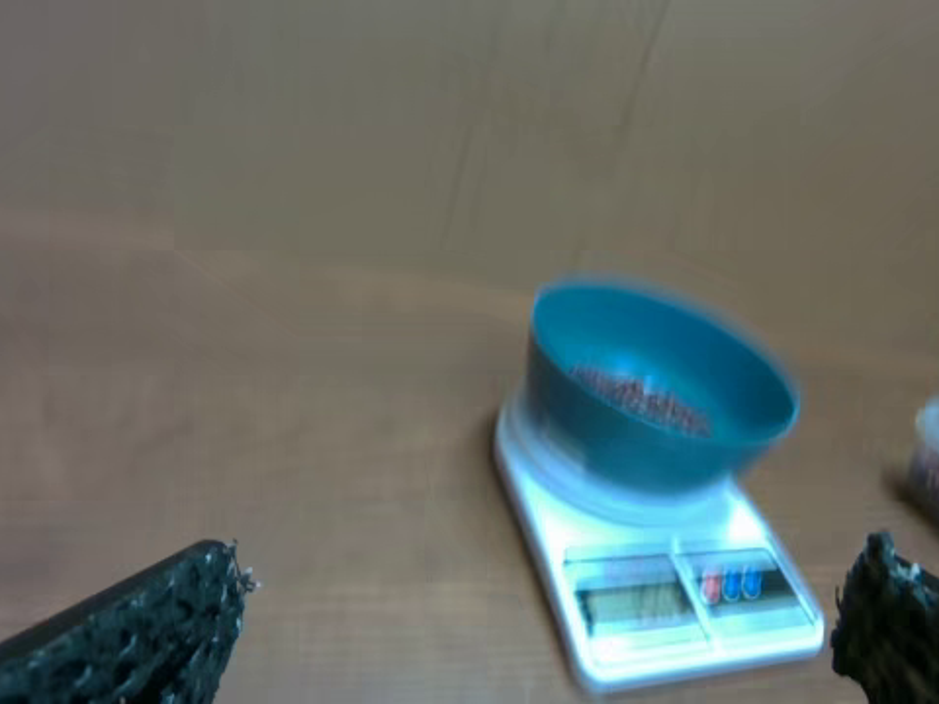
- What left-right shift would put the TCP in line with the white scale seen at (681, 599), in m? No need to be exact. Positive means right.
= 0.07
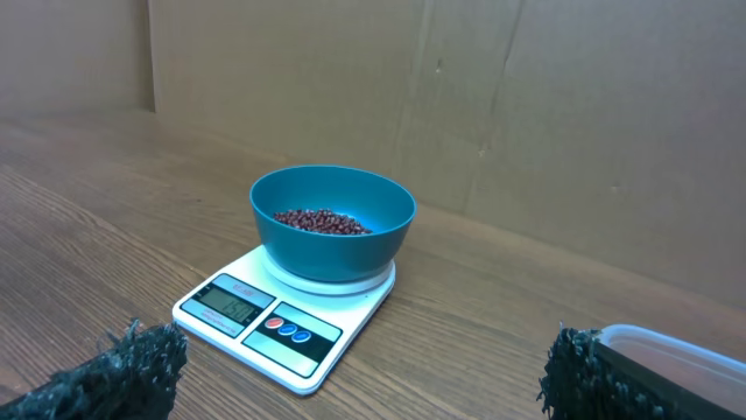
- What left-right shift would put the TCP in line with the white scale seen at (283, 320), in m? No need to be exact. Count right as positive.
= -0.08
